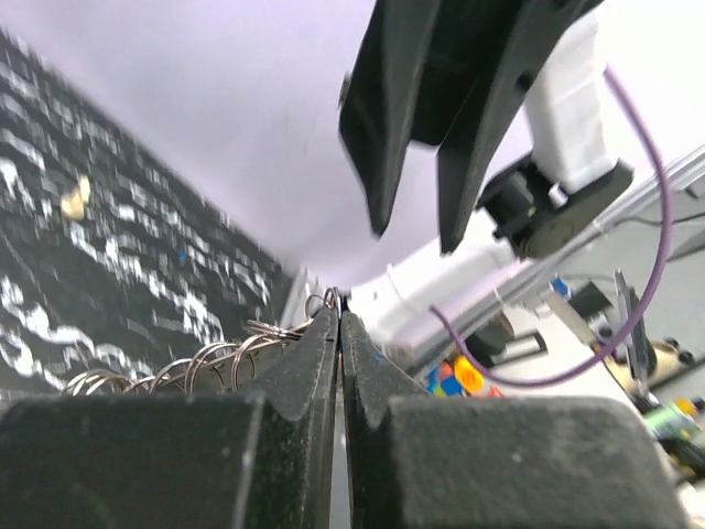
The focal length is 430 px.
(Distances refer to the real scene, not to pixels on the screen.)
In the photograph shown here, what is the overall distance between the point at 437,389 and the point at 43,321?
71.0 cm

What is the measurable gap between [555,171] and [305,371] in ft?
1.304

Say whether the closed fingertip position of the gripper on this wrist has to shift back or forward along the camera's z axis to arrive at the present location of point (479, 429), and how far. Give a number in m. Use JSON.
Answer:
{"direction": "back", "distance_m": 0.117}

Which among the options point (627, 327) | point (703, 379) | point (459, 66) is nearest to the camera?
point (459, 66)

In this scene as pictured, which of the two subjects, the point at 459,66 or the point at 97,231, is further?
the point at 97,231

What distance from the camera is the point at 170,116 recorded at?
0.714 meters

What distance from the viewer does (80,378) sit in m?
0.375

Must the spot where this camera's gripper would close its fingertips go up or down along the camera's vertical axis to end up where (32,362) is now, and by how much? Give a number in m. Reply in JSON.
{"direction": "down", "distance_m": 0.061}

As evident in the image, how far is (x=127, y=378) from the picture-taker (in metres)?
0.411

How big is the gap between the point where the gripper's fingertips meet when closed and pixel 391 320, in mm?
361

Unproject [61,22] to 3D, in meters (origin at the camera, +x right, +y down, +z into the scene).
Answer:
(-0.439, -0.380, 0.661)

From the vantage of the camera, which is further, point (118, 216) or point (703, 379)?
point (703, 379)

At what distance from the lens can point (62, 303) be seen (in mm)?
416

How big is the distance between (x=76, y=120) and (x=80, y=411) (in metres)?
0.730

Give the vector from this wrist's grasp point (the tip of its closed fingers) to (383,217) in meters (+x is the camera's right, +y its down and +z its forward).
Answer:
(0.019, -0.040, 0.039)

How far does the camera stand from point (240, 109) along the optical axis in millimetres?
704

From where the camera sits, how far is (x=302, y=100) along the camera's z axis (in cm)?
69.4

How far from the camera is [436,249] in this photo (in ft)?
1.610

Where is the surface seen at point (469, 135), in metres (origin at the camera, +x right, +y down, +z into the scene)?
(0.058, -0.062, 0.200)

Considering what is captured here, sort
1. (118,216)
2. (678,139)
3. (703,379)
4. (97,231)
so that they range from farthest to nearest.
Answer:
1. (703,379)
2. (678,139)
3. (118,216)
4. (97,231)

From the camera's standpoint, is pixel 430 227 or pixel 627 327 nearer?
pixel 627 327

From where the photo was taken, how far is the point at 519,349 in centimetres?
196.0

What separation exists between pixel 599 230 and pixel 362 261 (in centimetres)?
42.1

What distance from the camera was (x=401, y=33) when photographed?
0.178 m

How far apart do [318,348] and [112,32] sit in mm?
763

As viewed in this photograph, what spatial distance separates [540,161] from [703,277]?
3563mm

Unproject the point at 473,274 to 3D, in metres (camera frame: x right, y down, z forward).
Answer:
(0.141, 0.008, 0.473)
